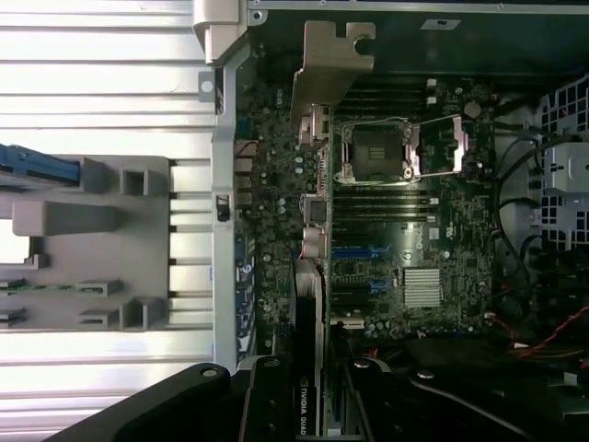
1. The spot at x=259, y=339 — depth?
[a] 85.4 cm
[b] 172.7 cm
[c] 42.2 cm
c
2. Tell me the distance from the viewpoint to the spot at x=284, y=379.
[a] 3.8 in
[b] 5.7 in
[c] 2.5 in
a
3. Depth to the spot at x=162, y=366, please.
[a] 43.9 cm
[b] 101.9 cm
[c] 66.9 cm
a
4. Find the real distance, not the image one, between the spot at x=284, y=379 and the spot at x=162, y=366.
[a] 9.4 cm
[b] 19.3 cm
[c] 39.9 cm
c
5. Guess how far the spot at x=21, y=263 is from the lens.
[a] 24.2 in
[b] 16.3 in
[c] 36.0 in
b
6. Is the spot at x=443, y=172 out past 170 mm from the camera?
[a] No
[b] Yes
b
